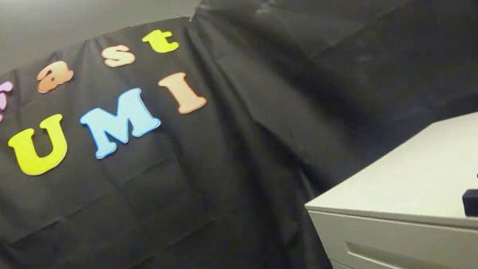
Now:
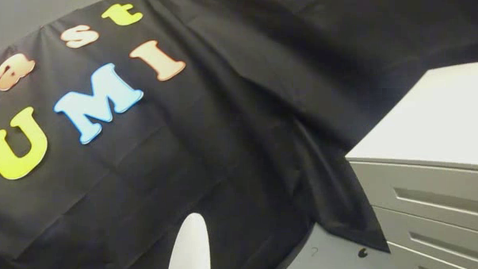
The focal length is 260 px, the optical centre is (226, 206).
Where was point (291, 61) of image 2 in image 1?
[302, 110]
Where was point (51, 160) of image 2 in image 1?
[66, 166]
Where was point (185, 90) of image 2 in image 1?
[201, 125]
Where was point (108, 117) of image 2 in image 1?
[124, 138]
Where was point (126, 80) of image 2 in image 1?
[148, 107]
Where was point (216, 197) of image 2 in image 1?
[207, 234]
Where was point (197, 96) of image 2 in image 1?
[211, 133]
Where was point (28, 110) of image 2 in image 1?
[58, 116]
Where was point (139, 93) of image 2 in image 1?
[157, 121]
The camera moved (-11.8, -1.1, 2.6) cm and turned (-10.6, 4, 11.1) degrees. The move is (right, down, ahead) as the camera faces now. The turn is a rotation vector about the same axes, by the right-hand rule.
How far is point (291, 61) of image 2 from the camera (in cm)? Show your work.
Same point in image 1: (302, 110)
Lens distortion: too large to triangulate
Depth by eye ≈ 86.3 cm
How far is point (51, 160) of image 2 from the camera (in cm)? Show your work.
Same point in image 1: (66, 166)
Lens distortion: too large to triangulate
Depth by eye ≈ 90.5 cm
